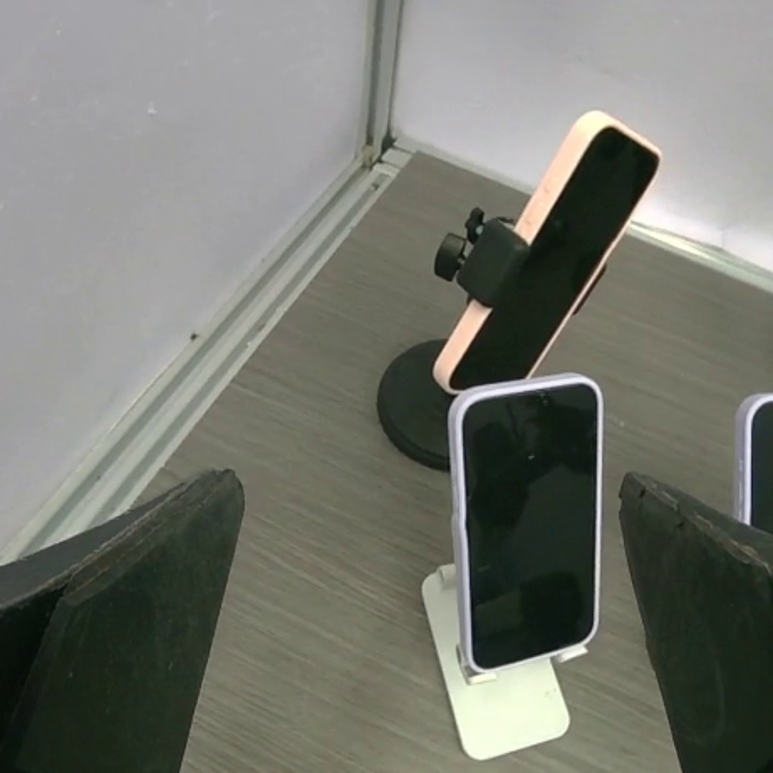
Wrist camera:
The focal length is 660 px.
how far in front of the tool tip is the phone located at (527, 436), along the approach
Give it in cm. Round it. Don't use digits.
Ten centimetres.
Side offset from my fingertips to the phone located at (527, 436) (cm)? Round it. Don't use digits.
Right by four centimetres.
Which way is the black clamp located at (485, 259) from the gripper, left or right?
Right.
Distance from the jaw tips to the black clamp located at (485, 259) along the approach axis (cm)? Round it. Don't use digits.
Sixteen centimetres.
